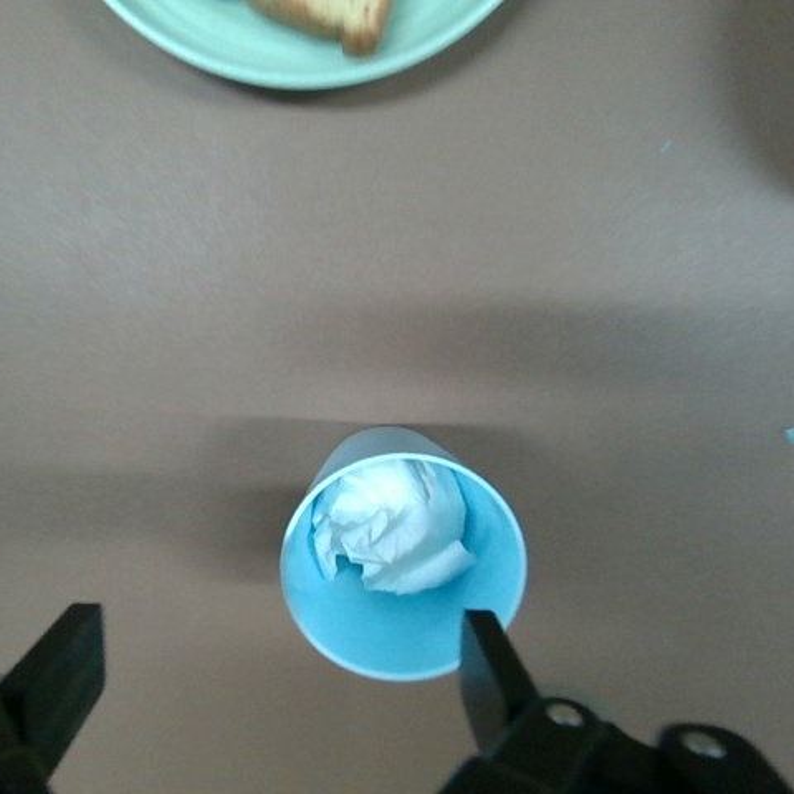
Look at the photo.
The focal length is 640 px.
To get the tool pointing straight at the crumpled white wad located at (392, 526), which way do I go and by how much? Report lengths in cm.
=> right by 3.7; up by 0.9
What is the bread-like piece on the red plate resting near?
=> The plate is pale green, not red, and the bread-like piece rests near its edge.
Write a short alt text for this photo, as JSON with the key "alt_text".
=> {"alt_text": "Black gripper fingers near a cup holding crumpled white material, with part of a plate at the top"}
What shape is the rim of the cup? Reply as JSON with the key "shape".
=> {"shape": "round"}
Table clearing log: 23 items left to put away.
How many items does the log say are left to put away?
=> 23 items
